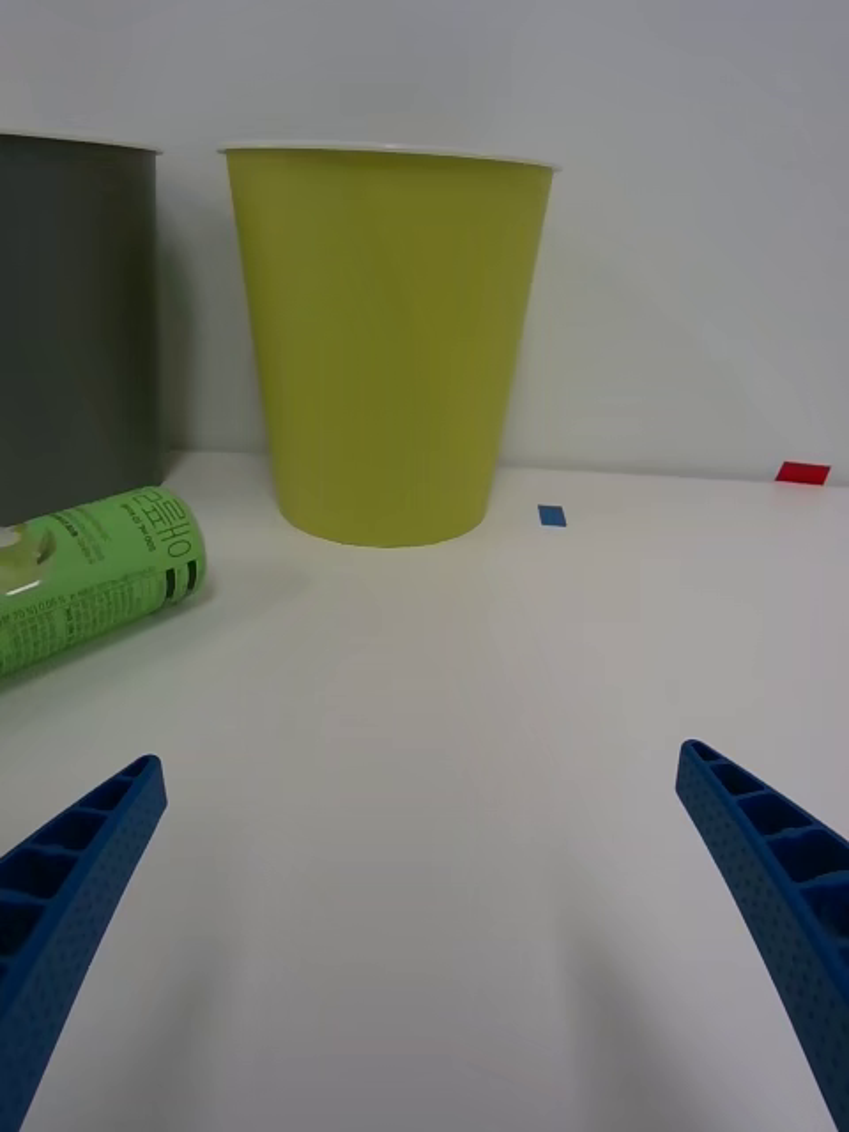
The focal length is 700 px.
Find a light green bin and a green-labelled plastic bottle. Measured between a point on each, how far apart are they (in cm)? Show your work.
Light green bin: at (386, 335), depth ≈ 38.9 cm
Green-labelled plastic bottle: at (92, 575), depth ≈ 32.0 cm
Gap in the image plane ≈ 18.9 cm
Depth gap = 38.9 − 32.0 = 6.9 cm
Total distance = √(gap in the image plane² + depth gap²) = √(18.9² + 6.9²) = 20.1 cm
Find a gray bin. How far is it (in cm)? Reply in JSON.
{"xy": [71, 317], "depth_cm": 41.4}
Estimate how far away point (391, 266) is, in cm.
36.8
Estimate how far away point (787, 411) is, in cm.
59.6
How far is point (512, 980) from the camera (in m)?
0.209
